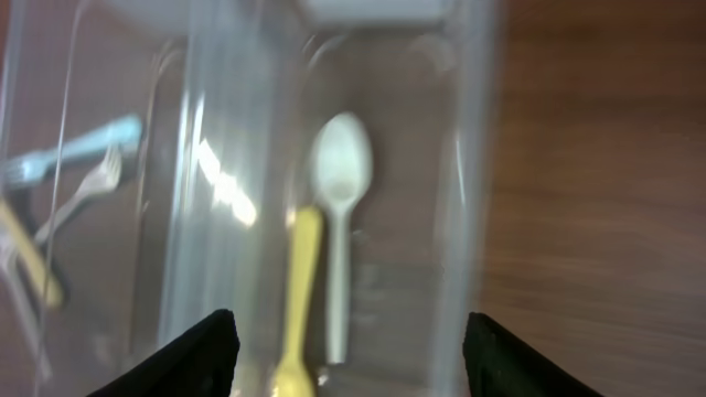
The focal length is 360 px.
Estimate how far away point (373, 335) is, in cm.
24.6
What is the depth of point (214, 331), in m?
0.080
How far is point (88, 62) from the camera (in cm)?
31.6
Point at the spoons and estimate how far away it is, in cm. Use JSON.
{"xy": [341, 210], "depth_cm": 25.4}
